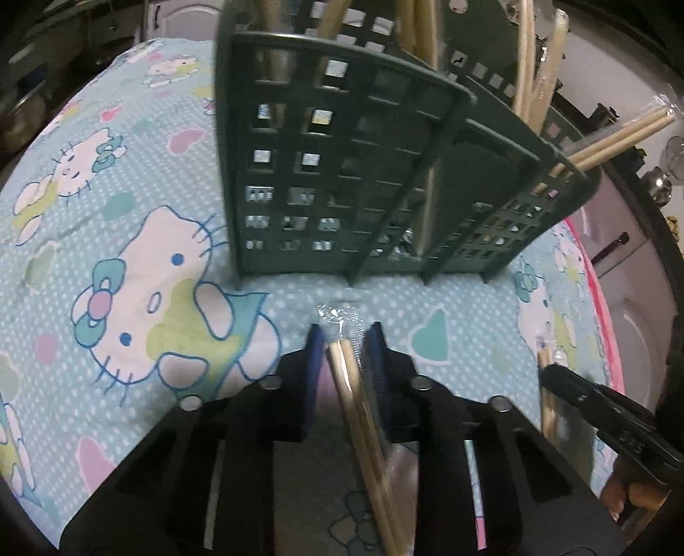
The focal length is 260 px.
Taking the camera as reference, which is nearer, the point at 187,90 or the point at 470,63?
the point at 470,63

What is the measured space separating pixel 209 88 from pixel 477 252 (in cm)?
29.4

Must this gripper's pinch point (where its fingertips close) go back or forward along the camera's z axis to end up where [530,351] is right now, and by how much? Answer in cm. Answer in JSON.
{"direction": "forward", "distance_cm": 2.1}

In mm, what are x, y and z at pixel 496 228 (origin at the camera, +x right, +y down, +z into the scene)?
(81, -23, 119)

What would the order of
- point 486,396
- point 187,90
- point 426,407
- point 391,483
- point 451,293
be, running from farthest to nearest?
point 187,90 > point 451,293 > point 486,396 > point 391,483 > point 426,407

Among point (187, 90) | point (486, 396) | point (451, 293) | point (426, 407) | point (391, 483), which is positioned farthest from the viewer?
point (187, 90)

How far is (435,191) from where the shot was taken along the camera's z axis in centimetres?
9.2

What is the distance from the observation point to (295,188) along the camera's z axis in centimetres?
7.9

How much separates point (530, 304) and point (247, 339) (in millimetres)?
208

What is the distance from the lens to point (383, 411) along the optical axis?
75 millimetres

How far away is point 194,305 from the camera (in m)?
0.10

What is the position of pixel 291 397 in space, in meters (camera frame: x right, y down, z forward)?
(-0.015, 0.039, 0.074)

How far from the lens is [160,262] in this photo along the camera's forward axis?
10.9 cm

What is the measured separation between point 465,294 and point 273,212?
0.13m

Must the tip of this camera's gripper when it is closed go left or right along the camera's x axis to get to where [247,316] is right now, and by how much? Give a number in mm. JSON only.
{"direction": "left", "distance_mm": 41}

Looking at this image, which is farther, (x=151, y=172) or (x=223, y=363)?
(x=151, y=172)

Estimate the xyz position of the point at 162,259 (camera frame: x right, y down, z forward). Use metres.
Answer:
(-0.090, -0.007, 0.110)

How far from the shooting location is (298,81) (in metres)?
0.05

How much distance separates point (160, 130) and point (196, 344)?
0.18 meters

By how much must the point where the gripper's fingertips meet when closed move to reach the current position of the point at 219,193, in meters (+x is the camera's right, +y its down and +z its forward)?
(-0.072, -0.082, 0.010)

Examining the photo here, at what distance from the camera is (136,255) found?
4.16 inches

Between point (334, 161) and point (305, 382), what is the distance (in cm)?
7.0

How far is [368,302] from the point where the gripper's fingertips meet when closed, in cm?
2.4

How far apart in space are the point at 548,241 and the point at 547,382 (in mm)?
184

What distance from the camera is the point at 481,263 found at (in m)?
0.15

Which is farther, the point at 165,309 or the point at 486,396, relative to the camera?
the point at 486,396

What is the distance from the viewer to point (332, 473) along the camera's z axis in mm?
87
